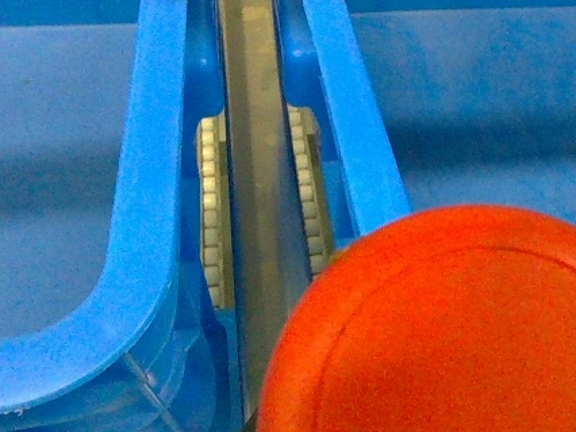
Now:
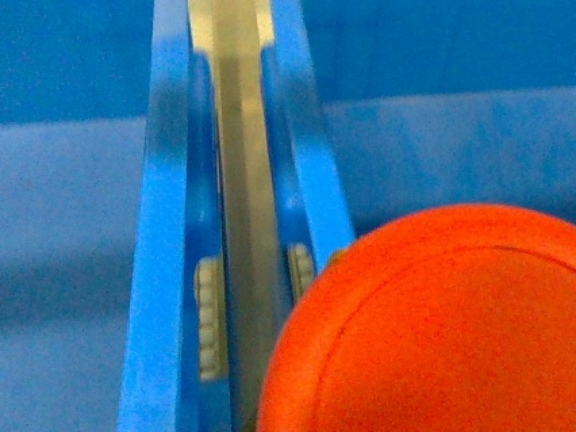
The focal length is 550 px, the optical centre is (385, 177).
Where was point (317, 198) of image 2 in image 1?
[325, 32]
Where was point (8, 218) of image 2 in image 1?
[8, 114]
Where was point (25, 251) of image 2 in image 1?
[25, 145]
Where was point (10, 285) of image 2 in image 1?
[10, 177]
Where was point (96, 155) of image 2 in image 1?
[97, 55]
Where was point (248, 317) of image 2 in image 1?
[252, 211]
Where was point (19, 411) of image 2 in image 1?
[22, 293]
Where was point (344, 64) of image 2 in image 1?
out of view
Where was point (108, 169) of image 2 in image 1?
[110, 69]
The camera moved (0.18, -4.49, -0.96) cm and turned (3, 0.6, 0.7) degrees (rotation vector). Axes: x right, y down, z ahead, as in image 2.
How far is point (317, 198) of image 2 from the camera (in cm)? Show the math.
In image 1: (325, 32)
Lens distortion: small
Corrected for the turn = (325, 32) rotated by (-3, -0.6, -0.7) degrees = (318, 63)
Parallax in y = 63 - 198 = -135 px
Pixels from centre = 63 - 177 = -114 px
Depth = (focal length * move down - pixels from centre * move ahead) / parallax = (550 * (-4.49) - (-114) * (-0.96)) / (-135) = (-2469.5 - 109.44) / (-135) = -2578.94 / (-135) = 19.1 cm
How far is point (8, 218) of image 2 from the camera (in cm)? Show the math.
In image 1: (8, 114)
Lens distortion: small
Corrected for the turn = (8, 114) rotated by (-3, -0.6, -0.7) degrees = (1, 147)
Parallax in y = 147 - 218 = -71 px
Pixels from centre = 147 - 177 = -30 px
Depth = (focal length * move down - pixels from centre * move ahead) / parallax = (550 * (-4.49) - (-30) * (-0.96)) / (-71) = (-2469.5 - 28.8) / (-71) = -2498.3 / (-71) = 35.2 cm
